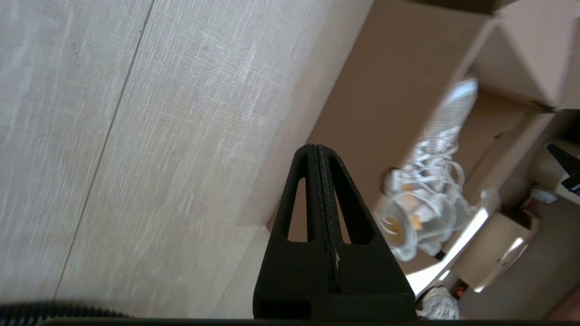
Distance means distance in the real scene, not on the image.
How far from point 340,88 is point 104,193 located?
239mm

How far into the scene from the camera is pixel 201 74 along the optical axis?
23.9 cm

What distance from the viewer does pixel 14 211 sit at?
22.0 centimetres

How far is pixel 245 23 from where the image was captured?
0.238 m

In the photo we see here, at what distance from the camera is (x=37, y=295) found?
0.859 ft

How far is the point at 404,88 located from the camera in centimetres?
25.2

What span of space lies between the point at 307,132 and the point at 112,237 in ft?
0.714

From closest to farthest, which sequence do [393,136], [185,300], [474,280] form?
[393,136]
[185,300]
[474,280]

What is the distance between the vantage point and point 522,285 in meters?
1.060

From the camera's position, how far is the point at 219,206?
0.318m

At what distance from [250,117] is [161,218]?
0.132 m

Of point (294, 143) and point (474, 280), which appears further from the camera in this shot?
point (474, 280)

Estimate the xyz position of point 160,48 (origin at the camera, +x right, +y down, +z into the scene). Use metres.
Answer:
(-0.093, -0.086, 0.216)

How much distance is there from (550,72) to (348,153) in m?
0.266

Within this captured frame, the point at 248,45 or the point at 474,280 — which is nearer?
the point at 248,45

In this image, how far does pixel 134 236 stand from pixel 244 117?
0.157 m

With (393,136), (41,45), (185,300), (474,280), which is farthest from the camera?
(474,280)

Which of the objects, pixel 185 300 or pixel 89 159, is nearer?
pixel 89 159

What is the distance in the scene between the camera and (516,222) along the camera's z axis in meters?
0.928

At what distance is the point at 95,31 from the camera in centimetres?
19.3

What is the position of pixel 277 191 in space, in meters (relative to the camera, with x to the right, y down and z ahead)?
(-0.012, 0.031, 0.347)

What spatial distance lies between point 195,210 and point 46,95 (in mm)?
158

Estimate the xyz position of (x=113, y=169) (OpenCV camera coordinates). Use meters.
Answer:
(-0.141, 0.003, 0.239)
